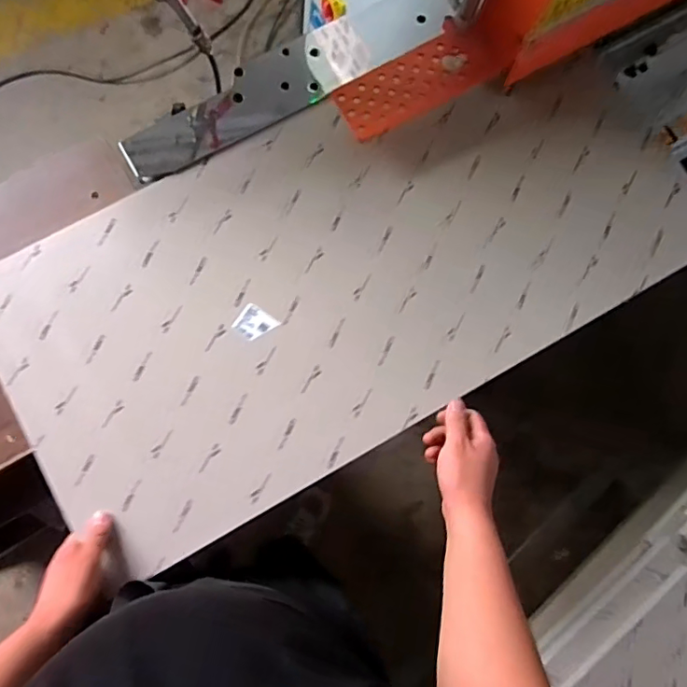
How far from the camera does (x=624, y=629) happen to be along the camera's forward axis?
2.795 feet

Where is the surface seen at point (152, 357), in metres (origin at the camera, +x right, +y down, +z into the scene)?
(-0.245, 0.018, 0.648)

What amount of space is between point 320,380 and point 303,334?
0.206 feet

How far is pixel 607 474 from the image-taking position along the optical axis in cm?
144.5

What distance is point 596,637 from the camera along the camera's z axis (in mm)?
856

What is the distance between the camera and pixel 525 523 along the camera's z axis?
1.49 m

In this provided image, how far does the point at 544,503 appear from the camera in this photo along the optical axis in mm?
1484

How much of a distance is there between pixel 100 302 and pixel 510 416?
123.0cm

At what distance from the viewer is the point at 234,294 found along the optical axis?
679 mm

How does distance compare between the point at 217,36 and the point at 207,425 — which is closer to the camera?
the point at 207,425

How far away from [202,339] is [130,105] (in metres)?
1.46

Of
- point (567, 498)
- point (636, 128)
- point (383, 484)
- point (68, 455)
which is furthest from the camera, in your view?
point (383, 484)

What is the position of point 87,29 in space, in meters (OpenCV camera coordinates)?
(-0.884, -1.075, 1.760)

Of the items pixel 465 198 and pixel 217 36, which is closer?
pixel 465 198

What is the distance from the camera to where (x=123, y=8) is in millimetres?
1791

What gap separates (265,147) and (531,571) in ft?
4.28

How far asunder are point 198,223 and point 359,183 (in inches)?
8.92

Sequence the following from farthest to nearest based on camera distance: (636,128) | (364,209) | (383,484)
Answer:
(383,484) → (636,128) → (364,209)

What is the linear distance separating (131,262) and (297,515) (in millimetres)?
927

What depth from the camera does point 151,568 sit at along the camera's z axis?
1.946 ft

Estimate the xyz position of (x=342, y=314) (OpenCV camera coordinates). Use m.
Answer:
(-0.005, -0.037, 0.684)

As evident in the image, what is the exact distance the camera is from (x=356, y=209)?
72.1 centimetres

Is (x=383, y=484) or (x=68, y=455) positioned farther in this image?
(x=383, y=484)
